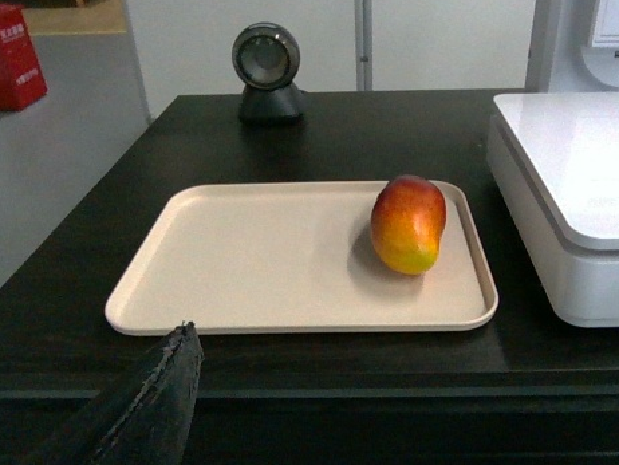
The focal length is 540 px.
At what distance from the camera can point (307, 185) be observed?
0.58 metres

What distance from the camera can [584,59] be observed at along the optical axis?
577 millimetres

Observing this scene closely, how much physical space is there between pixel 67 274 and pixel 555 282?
1.333ft

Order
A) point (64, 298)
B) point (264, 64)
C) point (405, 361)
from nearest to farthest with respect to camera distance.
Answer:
point (405, 361), point (64, 298), point (264, 64)

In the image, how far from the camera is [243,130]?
744 mm

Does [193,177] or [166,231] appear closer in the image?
[166,231]

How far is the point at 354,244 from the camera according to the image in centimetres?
49.2

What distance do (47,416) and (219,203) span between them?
247mm

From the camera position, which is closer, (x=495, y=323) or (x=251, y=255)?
(x=495, y=323)

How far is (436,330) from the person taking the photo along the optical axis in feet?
1.28

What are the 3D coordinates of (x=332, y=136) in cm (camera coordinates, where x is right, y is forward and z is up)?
(3.2, 71.2, 12.8)

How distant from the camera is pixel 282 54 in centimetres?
72.1

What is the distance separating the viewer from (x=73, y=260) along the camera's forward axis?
1.690ft

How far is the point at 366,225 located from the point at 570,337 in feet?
0.69

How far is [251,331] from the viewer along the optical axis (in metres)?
0.41

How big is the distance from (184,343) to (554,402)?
0.34m

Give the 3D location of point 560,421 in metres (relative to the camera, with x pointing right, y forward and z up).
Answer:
(0.177, 0.369, -0.134)
